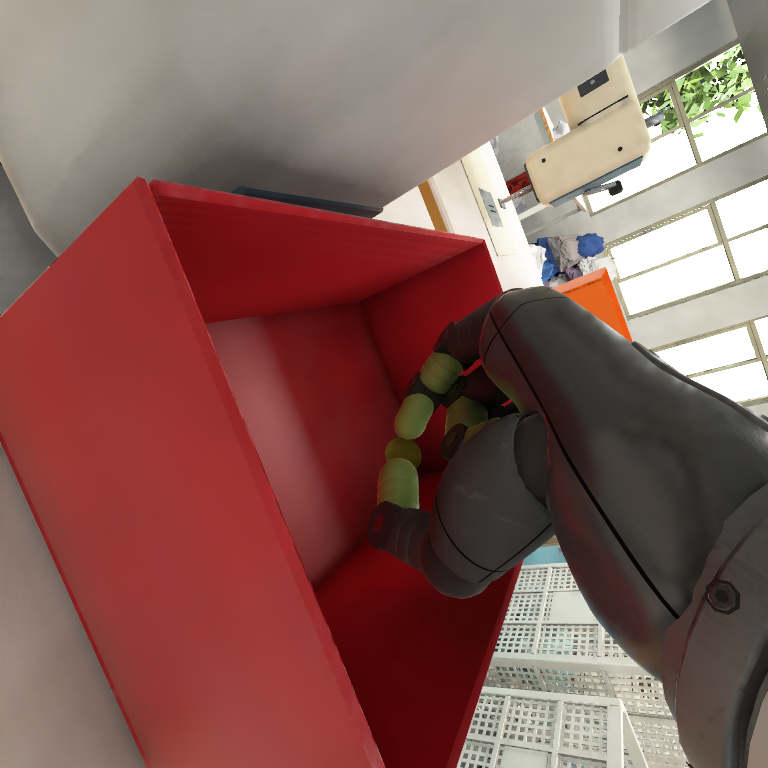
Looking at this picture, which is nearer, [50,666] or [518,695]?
[50,666]

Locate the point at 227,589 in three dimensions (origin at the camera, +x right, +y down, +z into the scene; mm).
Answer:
(-32, 43, 89)

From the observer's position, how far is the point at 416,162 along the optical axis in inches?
5.96

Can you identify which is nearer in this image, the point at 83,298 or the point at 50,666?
the point at 83,298

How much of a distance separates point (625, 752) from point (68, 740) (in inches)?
71.42

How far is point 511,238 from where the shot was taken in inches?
34.05

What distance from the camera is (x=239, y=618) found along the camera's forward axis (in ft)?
0.293

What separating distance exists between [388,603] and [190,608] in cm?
9.3

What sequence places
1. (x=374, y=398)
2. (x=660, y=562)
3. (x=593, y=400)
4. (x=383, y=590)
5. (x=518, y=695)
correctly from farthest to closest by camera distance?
(x=518, y=695) → (x=374, y=398) → (x=383, y=590) → (x=593, y=400) → (x=660, y=562)

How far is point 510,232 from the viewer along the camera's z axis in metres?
0.886

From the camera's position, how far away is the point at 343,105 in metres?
0.100

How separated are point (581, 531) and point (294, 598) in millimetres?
53

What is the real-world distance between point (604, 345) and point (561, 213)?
5.803m

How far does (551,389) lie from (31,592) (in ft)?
0.504

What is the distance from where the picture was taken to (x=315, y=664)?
8.1cm

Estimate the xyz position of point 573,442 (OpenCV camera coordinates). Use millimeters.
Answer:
(36, 11, 82)

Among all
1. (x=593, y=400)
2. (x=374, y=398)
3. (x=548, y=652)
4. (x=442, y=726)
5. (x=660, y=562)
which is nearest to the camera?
(x=660, y=562)

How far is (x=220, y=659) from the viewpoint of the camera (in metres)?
0.097

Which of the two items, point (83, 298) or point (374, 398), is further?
point (374, 398)

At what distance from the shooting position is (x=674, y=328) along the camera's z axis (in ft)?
16.188

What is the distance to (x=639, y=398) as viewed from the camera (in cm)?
7.9

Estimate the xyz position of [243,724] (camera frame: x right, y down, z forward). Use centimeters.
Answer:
(-3.2, 7.8, 9.9)

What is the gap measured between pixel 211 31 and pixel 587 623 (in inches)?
78.09
